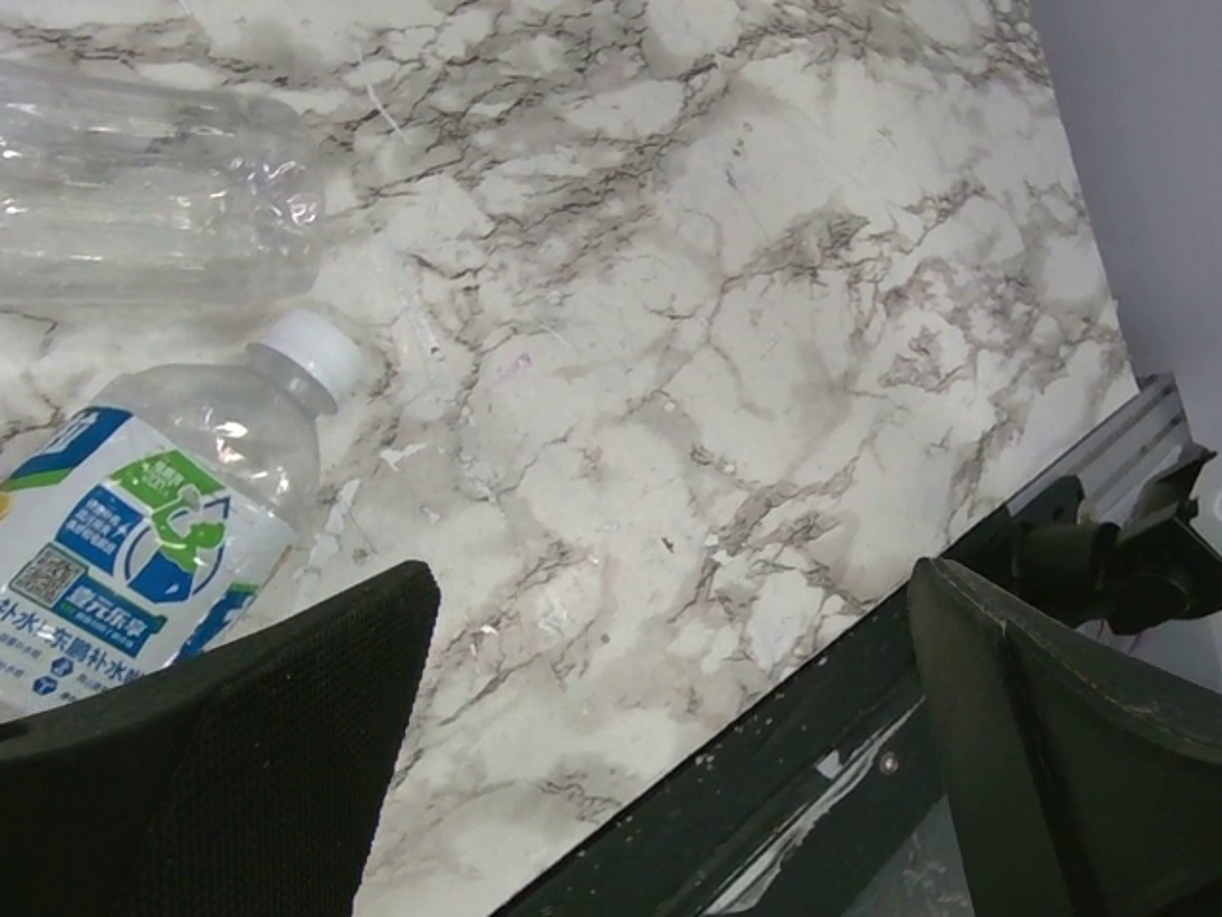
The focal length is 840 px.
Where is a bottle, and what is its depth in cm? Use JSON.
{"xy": [89, 191], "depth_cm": 26.0}
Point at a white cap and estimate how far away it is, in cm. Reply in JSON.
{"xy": [304, 337], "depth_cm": 25.4}
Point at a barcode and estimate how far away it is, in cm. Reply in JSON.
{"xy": [48, 571], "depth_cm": 19.4}
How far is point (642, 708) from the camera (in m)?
0.372
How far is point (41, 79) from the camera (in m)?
0.255
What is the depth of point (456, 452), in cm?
32.9
